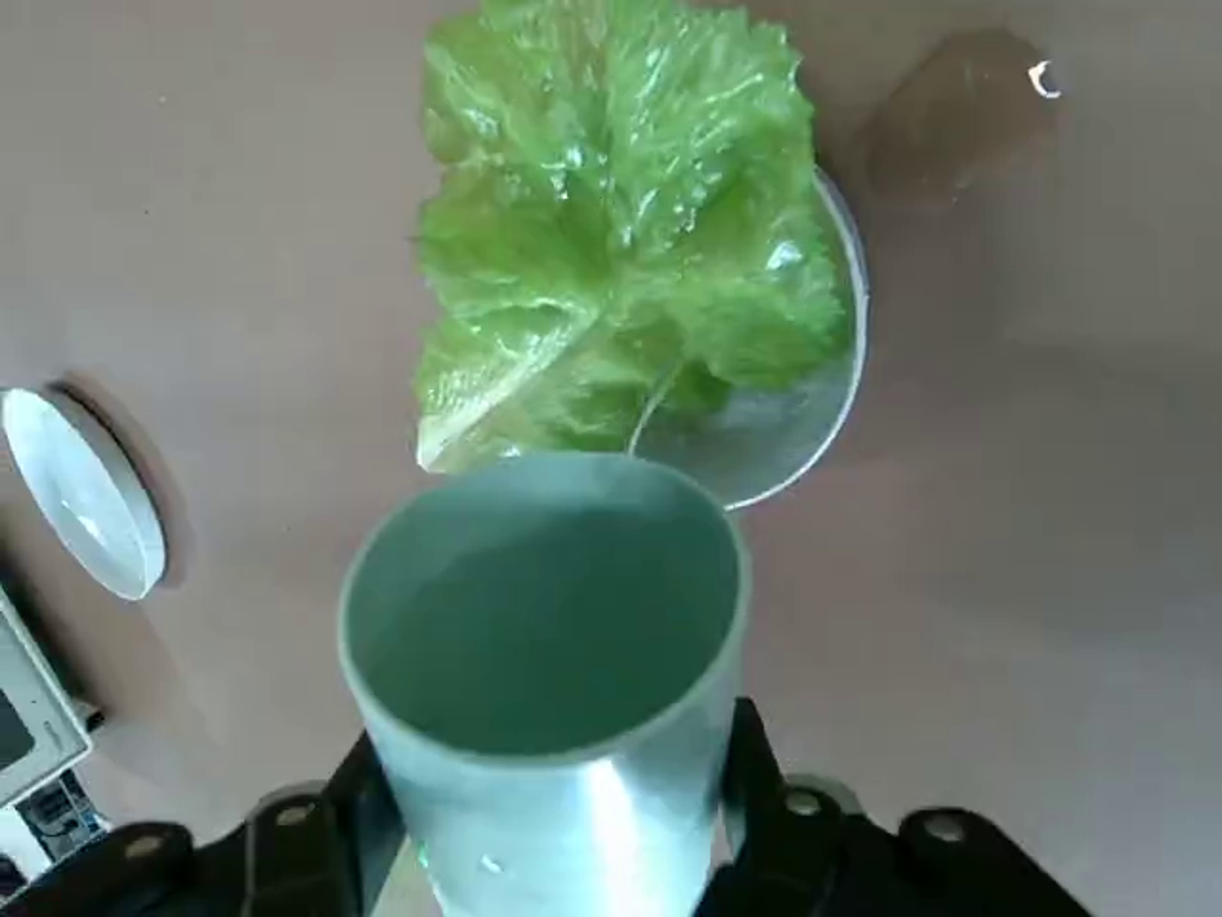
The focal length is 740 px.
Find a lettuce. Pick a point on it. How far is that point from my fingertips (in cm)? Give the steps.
Where the fingertips would meet: pixel (572, 720), depth ≈ 15.6 cm
Lettuce: pixel (611, 230), depth ≈ 19.6 cm
Forward = object depth - fingertip depth = 19.6 - 15.6 = 4.0 cm
Right of the fingertips ≈ 0.8 cm
Down from the fingertips ≈ -11.6 cm
Straight-line distance = sqrt(forward^2 + right^2 + down^2) = sqrt(4.0^2 + 0.8^2 + (-11.6)^2) = 12.3 cm
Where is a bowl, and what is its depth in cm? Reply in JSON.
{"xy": [783, 423], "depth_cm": 20.3}
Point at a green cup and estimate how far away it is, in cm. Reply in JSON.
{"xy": [543, 671], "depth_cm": 16.2}
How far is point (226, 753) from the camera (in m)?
0.700
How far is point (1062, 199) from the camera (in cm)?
18.3
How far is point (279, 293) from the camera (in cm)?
36.3
